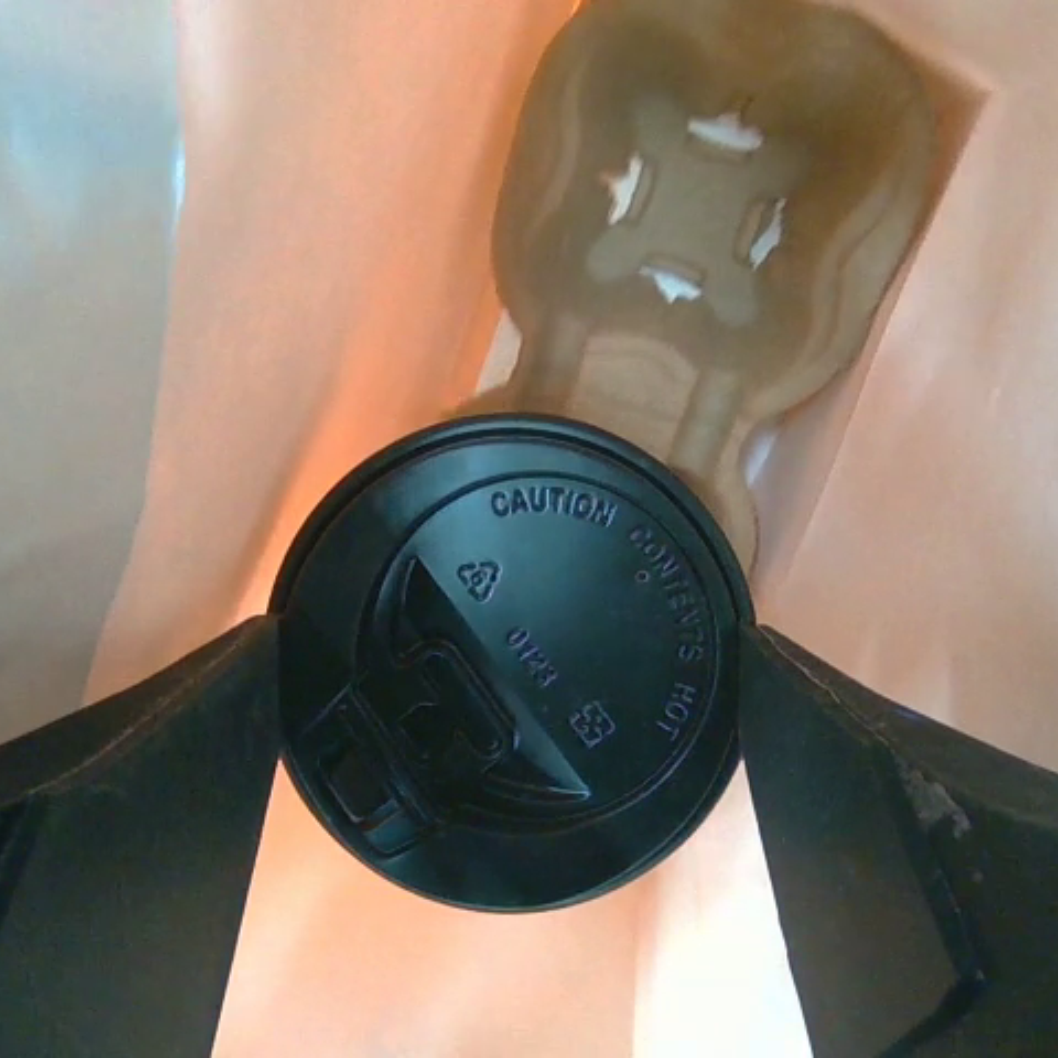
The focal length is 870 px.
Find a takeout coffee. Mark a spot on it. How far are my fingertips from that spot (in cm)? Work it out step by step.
Where the fingertips would meet: pixel (512, 641), depth: about 14.9 cm
Takeout coffee: pixel (512, 662), depth: about 14.4 cm
Forward = object depth - fingertip depth = 14.4 - 14.9 = -0.5 cm
Right of the fingertips: about 0.0 cm
Down from the fingertips: about 0.3 cm
Straight-line distance = sqrt(forward^2 + right^2 + down^2) = sqrt((-0.5)^2 + 0.0^2 + 0.3^2) = 0.6 cm
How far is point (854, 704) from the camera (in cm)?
10.3
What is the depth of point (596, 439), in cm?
14.5
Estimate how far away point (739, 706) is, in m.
0.145
